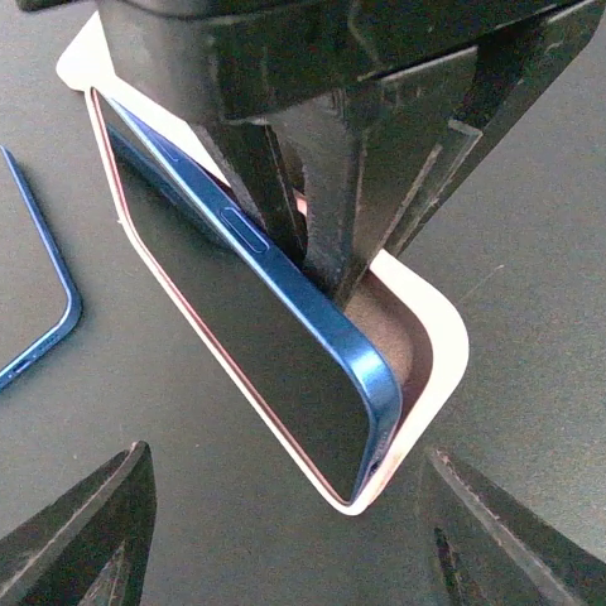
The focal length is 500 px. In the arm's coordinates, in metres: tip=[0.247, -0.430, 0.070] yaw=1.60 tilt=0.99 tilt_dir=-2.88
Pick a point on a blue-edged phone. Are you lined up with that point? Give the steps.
Blue-edged phone: pixel (1, 297)
Spot straight below the gripper: (342, 505)
Gap right in the image ≈ -0.158 m
Gap up in the image ≈ 0.096 m
Image right, in the arm's axes = (cos(yaw), sin(yaw)) = (cos(1.60), sin(1.60)) = (-0.029, 1.000)
Image up, in the arm's axes = (-sin(yaw), cos(yaw)) = (-1.000, -0.029)
Move = gap right × image right + gap up × image up = -0.158 × (-0.029, 1.000) + 0.096 × (-1.000, -0.029) = (-0.091, -0.161) m
Target = tip + move = (0.247, -0.430) + (-0.091, -0.161) = (0.156, -0.591) m
Length of the move = √((-0.091)² + (-0.161)²) = 0.185 m
Lined up (within 0.02 m)? 0.185 ≥ 0.02, so no
